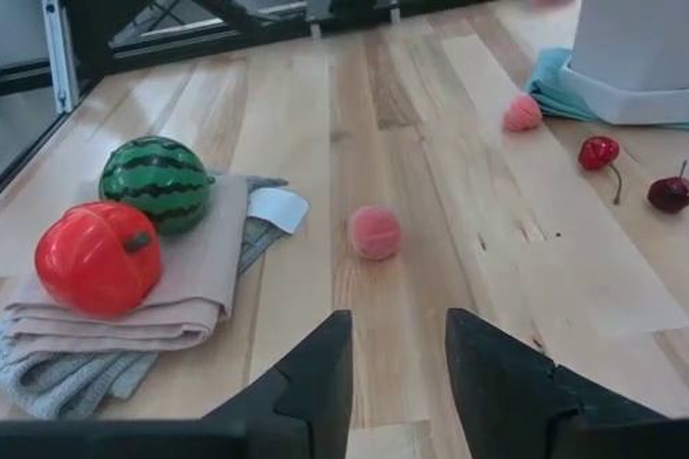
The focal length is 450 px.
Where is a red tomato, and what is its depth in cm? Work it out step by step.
Position in the image: (99, 254)
Edge pixels: (59, 300), (144, 215)
Size in pixels = √((144 - 59)² + (300 - 215)²) = 120 px
Physical size ≈ 5.8 cm
Distance = focal length · physical size / size in pixels = 450 · 5.8 / 120 = 21.8 cm
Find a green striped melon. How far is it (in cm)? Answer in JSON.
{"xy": [154, 177], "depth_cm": 24.9}
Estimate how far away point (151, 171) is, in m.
0.249
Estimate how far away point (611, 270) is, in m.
0.241
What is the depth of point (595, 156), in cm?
29.3
